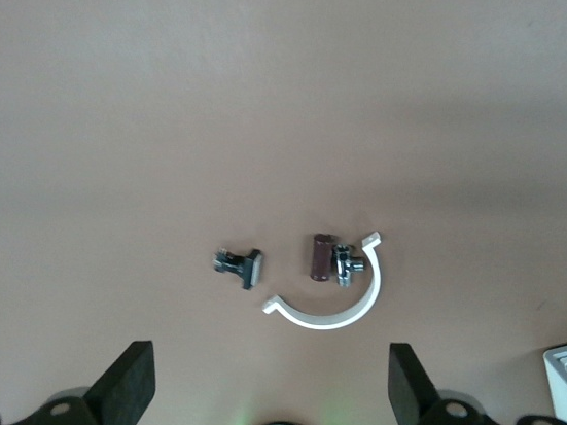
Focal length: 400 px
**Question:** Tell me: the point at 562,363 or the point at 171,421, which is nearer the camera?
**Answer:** the point at 562,363

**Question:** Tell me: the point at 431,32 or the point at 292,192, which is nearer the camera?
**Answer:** the point at 431,32

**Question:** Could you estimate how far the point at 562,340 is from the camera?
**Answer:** approx. 58.2 cm

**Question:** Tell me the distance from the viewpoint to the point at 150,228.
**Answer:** approx. 57.0 cm

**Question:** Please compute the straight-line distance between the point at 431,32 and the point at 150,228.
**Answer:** approx. 44.3 cm

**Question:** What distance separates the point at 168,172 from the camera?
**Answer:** approx. 53.9 cm

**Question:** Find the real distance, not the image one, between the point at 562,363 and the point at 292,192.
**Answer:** approx. 46.4 cm

